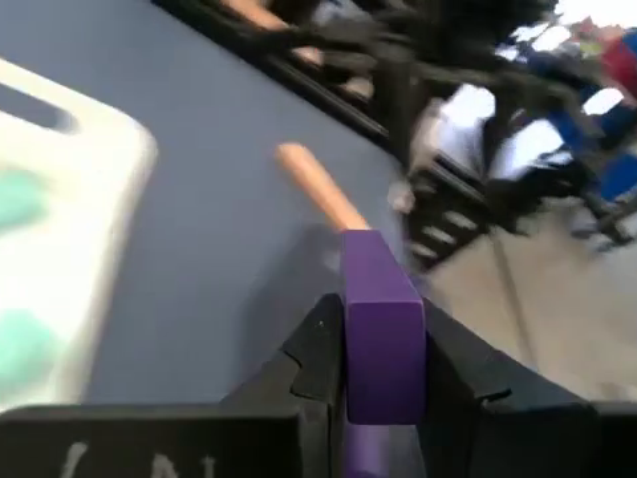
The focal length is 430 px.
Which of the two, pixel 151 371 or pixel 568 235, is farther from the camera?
pixel 568 235

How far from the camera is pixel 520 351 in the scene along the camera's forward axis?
208.8 centimetres

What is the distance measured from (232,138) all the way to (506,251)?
101.15 inches

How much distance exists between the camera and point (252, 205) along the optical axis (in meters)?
0.382

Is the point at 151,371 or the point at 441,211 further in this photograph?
the point at 441,211

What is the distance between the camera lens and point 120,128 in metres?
0.247

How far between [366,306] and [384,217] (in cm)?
42.1

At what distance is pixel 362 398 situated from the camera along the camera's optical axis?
7.9 centimetres

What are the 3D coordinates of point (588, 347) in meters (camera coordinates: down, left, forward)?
(0.656, -1.638, 2.539)

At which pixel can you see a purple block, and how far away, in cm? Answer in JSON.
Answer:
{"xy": [378, 325], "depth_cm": 7.9}

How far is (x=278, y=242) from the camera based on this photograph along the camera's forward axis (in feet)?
1.229

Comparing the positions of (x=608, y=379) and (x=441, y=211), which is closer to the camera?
(x=441, y=211)

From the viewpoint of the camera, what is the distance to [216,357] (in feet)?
0.924

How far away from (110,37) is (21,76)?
0.682 ft

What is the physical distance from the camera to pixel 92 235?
0.276 metres

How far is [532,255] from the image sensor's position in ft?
9.340

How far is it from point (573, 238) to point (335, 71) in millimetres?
3929

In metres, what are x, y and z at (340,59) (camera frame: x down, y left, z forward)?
(-0.111, -0.014, 0.266)
